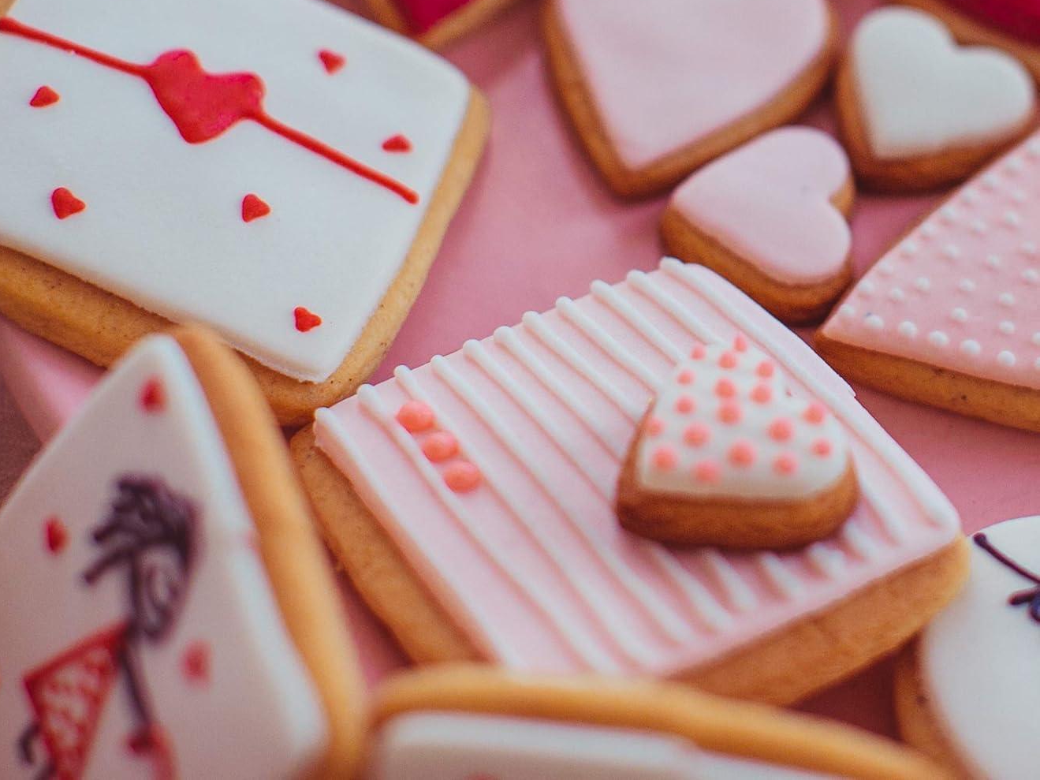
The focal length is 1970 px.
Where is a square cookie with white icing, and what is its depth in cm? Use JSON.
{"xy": [188, 164], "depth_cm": 25.7}
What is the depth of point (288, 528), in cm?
20.8
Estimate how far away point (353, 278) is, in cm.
25.4
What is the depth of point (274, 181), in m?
0.258
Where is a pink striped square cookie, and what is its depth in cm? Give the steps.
Location: (549, 534)
Edges: (294, 449), (961, 572)
Size in pixels = √((961 − 294)² + (572 − 449)²) = 678 px
True size ≈ 8.1 cm
Distance = focal length × true size / size in pixels = 1970 × 8.1 / 678 = 23.5 cm
